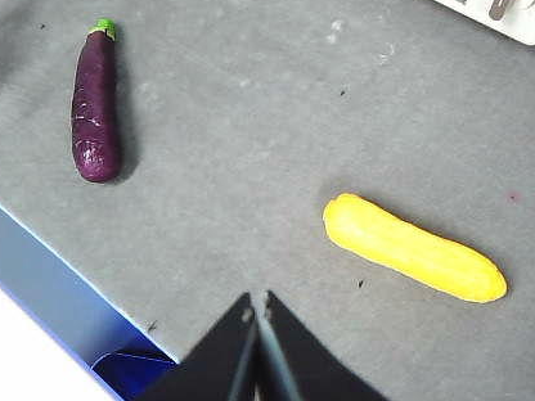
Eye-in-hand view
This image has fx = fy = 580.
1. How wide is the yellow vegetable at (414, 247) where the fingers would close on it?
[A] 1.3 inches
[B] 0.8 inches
A
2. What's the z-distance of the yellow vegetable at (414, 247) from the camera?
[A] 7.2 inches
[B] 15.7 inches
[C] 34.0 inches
B
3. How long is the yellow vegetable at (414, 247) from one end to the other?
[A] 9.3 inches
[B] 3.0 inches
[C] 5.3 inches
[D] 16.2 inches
C
